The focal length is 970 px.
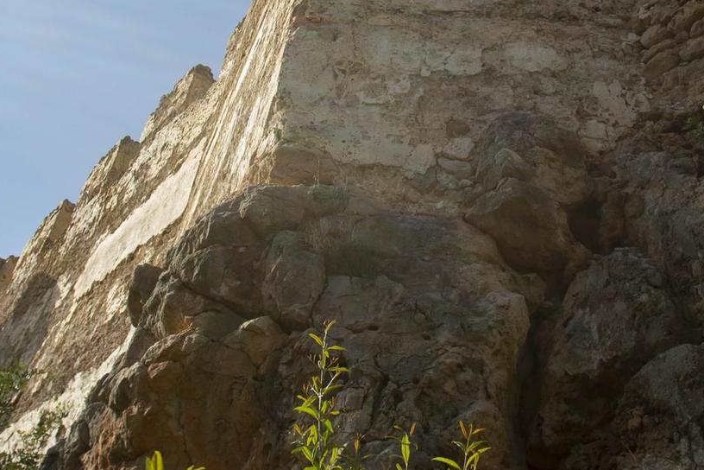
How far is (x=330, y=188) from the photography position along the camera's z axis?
454 cm

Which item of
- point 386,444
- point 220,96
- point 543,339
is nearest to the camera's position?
point 386,444

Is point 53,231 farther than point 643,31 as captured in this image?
Yes

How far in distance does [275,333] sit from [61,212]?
276 inches

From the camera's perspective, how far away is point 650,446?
11.3ft

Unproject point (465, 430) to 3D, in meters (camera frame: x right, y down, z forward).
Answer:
(0.35, 0.59, 3.05)

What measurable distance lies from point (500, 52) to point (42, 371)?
3929mm

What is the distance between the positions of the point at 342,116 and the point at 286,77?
15.6 inches

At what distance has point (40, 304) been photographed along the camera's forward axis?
8906 millimetres

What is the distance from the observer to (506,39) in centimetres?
557

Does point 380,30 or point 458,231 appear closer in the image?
point 458,231

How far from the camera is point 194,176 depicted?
6.80m

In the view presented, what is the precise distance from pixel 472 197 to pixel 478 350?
1170 millimetres

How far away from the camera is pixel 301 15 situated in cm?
552

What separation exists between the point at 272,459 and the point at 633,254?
1.77m

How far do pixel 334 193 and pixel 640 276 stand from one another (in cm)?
143

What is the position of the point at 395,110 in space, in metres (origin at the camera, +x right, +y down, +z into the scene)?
(0.24, -0.68, 5.19)

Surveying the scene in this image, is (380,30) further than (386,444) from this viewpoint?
Yes

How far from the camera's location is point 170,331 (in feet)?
13.6

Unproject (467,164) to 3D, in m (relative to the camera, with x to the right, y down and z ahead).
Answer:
(0.60, -0.37, 4.99)

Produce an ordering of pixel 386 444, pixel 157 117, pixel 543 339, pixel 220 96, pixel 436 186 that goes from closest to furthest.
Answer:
1. pixel 386 444
2. pixel 543 339
3. pixel 436 186
4. pixel 220 96
5. pixel 157 117

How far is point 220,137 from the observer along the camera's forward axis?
21.3ft

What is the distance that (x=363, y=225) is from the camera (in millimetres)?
4381
